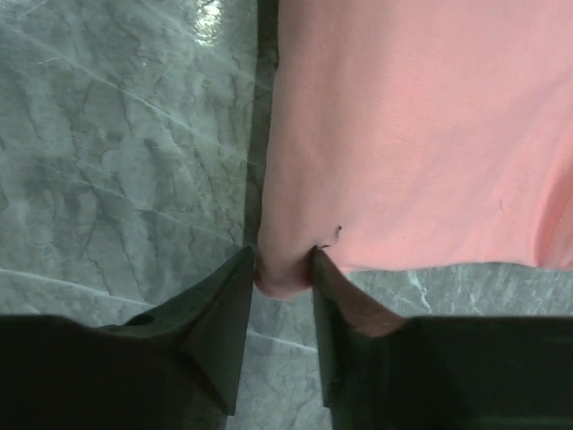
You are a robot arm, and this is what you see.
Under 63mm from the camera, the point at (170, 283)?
No.

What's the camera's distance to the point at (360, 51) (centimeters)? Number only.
11.7

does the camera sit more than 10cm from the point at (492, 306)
Yes.

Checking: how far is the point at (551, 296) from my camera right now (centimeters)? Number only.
27.1

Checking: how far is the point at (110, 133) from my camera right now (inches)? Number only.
4.9

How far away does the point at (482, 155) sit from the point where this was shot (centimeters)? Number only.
16.0

